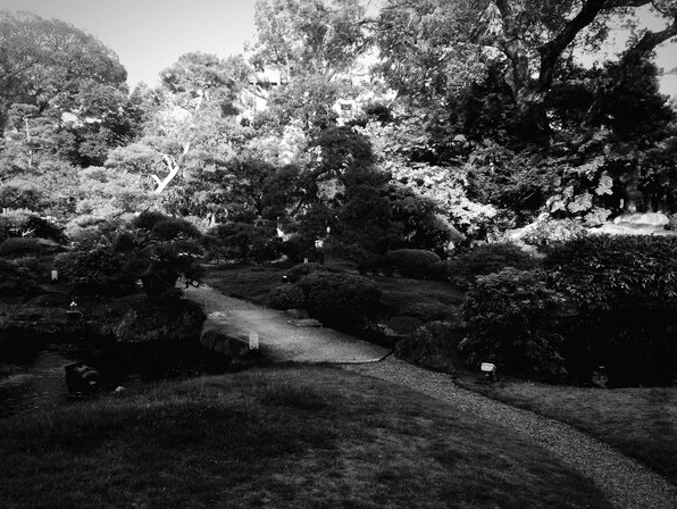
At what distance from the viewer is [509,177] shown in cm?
2274

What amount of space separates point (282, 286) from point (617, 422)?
10.5 m

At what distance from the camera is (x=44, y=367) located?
1087 cm

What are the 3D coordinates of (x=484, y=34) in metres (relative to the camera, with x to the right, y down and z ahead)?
(6.10, -9.19, 18.67)

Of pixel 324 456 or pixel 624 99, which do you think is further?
pixel 624 99

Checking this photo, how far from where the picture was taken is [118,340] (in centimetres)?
1338

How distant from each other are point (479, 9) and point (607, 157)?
12.3 metres

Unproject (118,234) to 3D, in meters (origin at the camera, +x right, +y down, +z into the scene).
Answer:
(-7.41, -0.67, 14.83)

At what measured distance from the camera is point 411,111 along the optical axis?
25811mm

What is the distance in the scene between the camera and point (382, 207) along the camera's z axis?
17.9 metres

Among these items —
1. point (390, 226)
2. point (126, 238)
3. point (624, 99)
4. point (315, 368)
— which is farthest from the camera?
point (624, 99)

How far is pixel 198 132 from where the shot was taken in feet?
86.7

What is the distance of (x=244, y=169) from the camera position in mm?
26720

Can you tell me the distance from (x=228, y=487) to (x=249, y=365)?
6.04 metres

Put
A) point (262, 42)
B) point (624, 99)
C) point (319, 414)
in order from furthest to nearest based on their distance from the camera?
point (262, 42)
point (624, 99)
point (319, 414)

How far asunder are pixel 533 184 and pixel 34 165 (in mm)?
30281

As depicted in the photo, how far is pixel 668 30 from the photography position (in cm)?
1953

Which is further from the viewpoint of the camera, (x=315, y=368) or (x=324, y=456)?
(x=315, y=368)

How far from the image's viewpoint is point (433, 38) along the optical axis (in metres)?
18.7

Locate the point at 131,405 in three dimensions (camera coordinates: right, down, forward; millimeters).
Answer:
(-3061, 2223, 6475)

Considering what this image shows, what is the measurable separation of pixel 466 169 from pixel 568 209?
5.26 m

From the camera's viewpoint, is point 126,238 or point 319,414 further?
point 126,238

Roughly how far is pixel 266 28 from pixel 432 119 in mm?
15956
